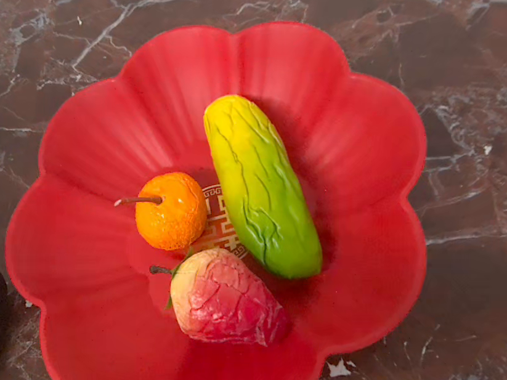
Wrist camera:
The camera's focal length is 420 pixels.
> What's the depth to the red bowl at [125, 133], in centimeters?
About 31.3 cm.
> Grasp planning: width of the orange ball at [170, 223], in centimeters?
Something like 4.5 cm.
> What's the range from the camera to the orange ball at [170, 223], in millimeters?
Its depth is about 262 mm.
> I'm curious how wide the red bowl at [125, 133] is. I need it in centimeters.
Best guess: 24.6 cm.
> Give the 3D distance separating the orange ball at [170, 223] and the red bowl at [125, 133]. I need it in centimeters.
Approximately 9.1 cm.
